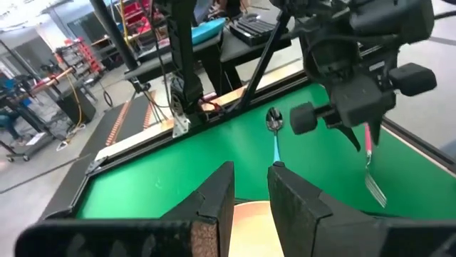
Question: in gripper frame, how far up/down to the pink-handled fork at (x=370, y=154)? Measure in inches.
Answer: The up/down offset of the pink-handled fork at (x=370, y=154) from the tool axis, in the end effector's frame, is 5.0 inches down.

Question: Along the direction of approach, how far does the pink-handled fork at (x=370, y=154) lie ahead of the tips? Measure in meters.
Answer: Still 0.280 meters.

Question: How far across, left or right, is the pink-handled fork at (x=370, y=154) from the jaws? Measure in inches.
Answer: Roughly 9.5 inches to the right for the pink-handled fork at (x=370, y=154).

